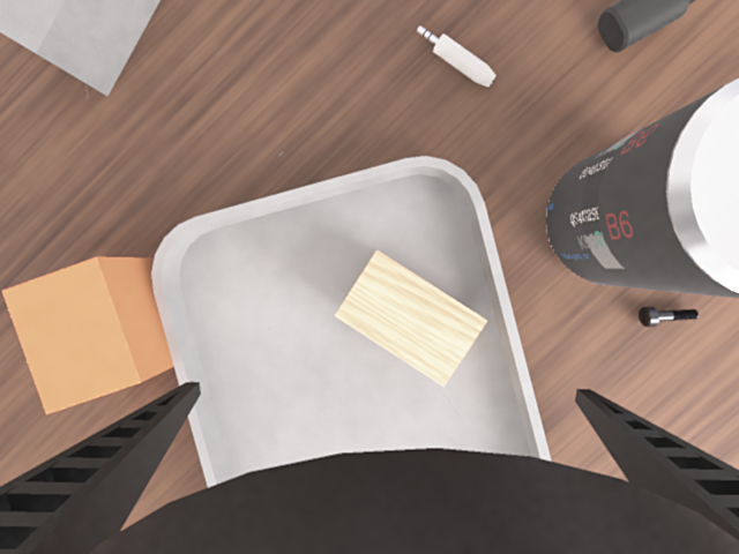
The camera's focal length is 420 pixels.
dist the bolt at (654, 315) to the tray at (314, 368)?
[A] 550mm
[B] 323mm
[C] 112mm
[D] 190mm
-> D
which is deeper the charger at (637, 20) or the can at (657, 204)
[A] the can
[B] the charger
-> B
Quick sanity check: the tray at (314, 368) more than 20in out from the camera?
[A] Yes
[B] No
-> B
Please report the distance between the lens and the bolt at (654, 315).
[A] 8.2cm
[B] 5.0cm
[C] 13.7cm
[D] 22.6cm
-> D
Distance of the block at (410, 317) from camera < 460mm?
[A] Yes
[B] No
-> A
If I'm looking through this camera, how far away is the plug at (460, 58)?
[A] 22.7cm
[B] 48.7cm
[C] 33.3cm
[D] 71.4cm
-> A
